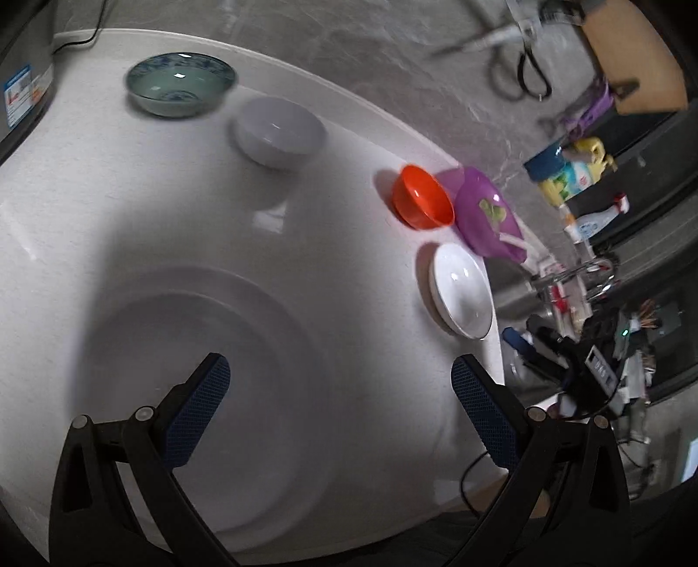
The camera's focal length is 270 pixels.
Input: Compute the depth of the white bowl near (279, 130) in camera coordinates. Answer in a sentence.
Output: It's 12.0 in away.
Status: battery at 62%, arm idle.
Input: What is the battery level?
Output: 62%
Input: Length of the straight line joining the spot near (247, 349) and the white bowl near (279, 130)? Answer in a sentence.
Output: It's about 11.1 in.
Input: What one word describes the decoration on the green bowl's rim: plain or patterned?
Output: patterned
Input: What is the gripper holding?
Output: The gripper isn't holding anything.
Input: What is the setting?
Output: a kitchen counter by a sink
